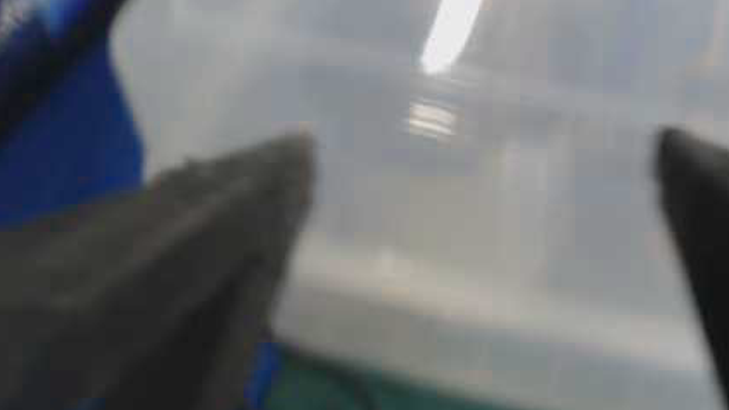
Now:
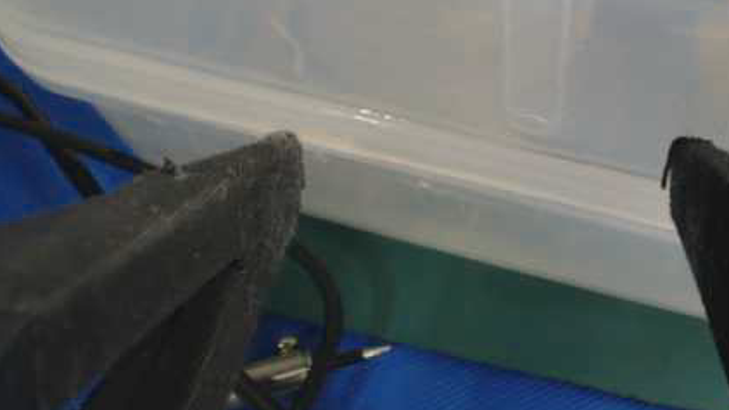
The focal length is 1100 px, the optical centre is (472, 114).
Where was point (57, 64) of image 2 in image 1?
hidden
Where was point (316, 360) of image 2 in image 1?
out of view
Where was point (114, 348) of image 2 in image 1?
on the gripper
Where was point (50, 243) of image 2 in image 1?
on the gripper
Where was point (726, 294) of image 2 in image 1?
on the gripper
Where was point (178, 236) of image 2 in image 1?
on the gripper
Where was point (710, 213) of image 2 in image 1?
on the gripper
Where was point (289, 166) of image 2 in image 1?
on the gripper
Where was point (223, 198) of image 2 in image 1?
on the gripper
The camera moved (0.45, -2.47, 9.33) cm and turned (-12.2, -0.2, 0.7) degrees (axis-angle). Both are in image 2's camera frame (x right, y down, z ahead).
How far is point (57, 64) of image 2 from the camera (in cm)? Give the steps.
In image 1: hidden, so can't triangulate
Depth ~ 23.1 cm
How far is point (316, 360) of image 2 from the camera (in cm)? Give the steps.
In image 1: out of view, so can't triangulate
Depth ~ 26.6 cm
